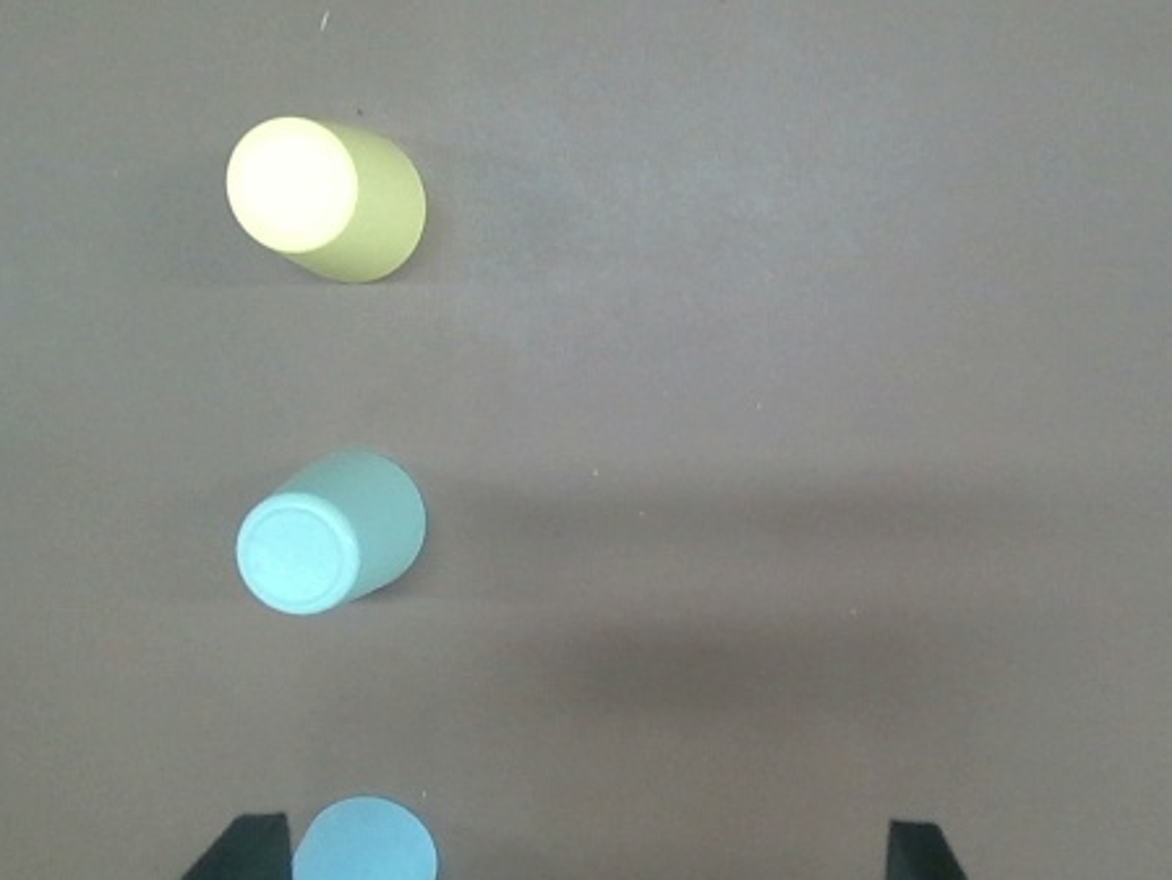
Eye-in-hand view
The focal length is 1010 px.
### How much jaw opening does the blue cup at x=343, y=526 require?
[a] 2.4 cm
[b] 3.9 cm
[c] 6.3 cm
c

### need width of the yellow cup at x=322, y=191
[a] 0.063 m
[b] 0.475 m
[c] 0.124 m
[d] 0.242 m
a

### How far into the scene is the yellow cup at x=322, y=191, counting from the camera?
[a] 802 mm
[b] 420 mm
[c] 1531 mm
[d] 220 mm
b

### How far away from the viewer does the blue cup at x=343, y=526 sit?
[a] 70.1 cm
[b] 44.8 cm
b

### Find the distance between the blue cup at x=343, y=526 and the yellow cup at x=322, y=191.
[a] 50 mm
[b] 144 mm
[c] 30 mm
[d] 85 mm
b

